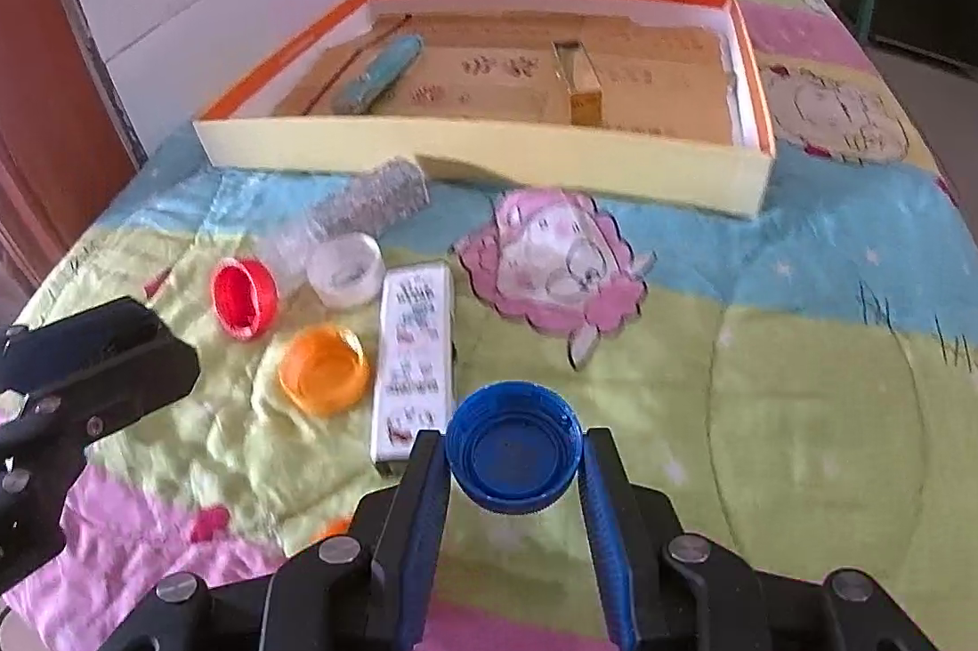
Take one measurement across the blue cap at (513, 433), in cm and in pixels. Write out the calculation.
Actual size ≈ 3.1 cm
Edges: (513, 381), (513, 515)
Size in the image = 515 − 381 = 134 px
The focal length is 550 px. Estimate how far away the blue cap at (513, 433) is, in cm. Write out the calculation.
Depth = focal length × actual size / size in the image = 550 × 3.1 / 134 = 12.7 cm
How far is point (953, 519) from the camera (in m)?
0.12
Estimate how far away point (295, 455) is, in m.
0.16
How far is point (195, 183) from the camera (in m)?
0.28
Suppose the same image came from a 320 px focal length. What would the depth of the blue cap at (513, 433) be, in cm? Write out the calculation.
Depth = focal length × actual size / size in the image = 320 × 3.1 / 134 = 7.4 cm
